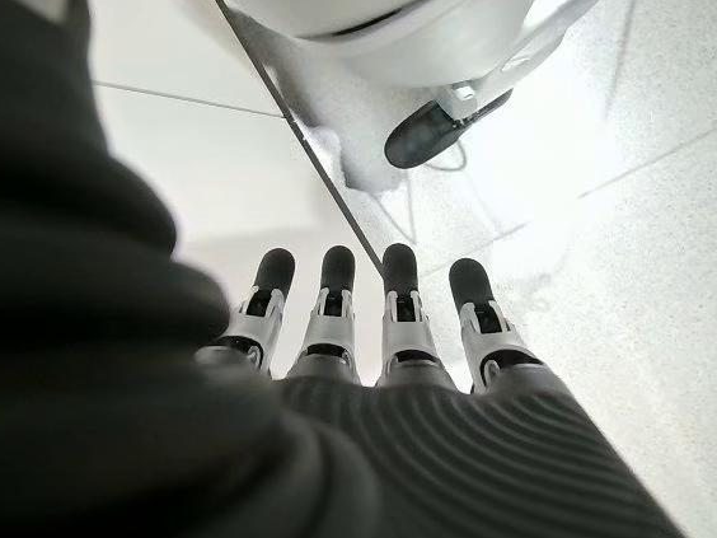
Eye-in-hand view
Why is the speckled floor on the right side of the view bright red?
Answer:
The speckled floor isn't red; it's a pale white or light grey.
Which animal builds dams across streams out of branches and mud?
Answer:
A beaver
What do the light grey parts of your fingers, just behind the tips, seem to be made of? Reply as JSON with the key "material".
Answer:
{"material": "metal or hard plastic"}
Find the real distance, not the image one, between pixel (261, 347) and the pale speckled floor at pixel (676, 211). [inches] Digits only.
Answer:
22.6
depth of pixel (270, 243)
[inches] Digits only.
Answer:
13.7
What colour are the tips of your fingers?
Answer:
Black
Is the pale speckled floor at pixel (676, 211) more than 30 inches from where the picture was taken? True or false?
Answer:
false
How far is pixel (143, 140) from pixel (184, 140), in inches? Digits only.
Answer:
1.9
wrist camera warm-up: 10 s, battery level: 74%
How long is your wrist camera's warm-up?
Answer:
The wrist camera's warm-up is 10 s.
